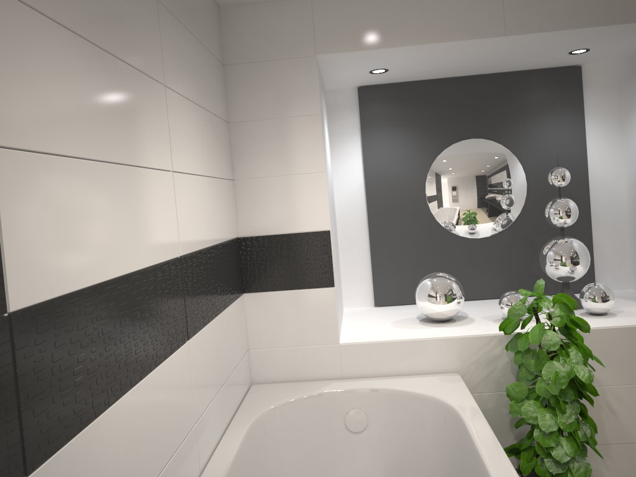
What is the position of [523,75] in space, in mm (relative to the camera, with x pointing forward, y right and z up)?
(3369, 1256, 887)

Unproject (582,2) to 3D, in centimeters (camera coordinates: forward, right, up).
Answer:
(254, 122, 101)

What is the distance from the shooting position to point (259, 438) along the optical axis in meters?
2.28

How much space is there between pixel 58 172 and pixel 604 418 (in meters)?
2.62

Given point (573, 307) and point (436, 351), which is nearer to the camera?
point (573, 307)

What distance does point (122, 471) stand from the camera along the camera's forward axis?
1277 millimetres

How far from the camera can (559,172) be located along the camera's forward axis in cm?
303

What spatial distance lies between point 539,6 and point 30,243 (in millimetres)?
2431

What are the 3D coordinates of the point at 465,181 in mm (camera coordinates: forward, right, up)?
(3369, 903, 241)

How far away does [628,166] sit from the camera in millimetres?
3313

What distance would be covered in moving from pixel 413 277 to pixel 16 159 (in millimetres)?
2782

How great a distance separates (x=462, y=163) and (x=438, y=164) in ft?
0.46

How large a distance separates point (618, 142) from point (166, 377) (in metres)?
3.04

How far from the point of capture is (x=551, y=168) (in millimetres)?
3380

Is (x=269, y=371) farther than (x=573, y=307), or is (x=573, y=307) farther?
(x=269, y=371)

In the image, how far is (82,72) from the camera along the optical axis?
1.24 m

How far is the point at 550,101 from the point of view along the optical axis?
3.36 m

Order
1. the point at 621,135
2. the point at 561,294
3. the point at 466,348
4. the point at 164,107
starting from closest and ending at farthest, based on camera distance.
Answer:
the point at 164,107 → the point at 561,294 → the point at 466,348 → the point at 621,135

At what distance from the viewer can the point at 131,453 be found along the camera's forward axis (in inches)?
52.6

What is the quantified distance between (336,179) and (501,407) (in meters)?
1.63

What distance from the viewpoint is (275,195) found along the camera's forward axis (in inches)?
105

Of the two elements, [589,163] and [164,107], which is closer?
[164,107]

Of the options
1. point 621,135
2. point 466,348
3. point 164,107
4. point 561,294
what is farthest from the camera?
point 621,135
